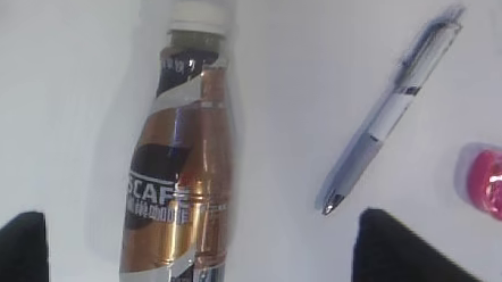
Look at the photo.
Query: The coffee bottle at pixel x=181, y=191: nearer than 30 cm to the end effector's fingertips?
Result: Yes
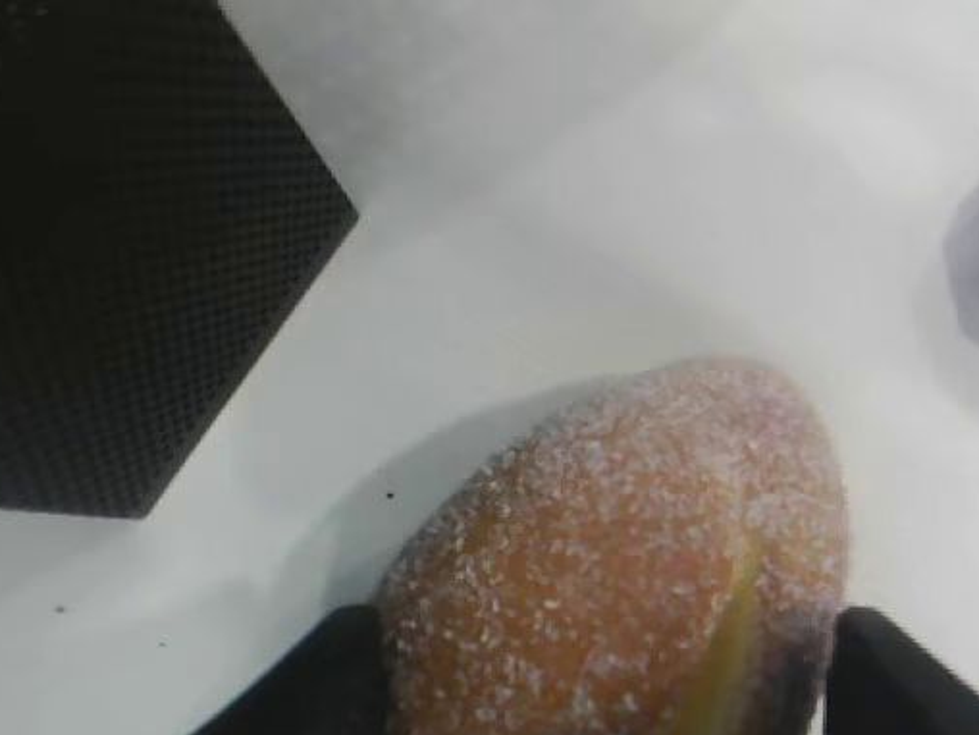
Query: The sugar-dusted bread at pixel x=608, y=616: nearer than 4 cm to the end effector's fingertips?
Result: Yes
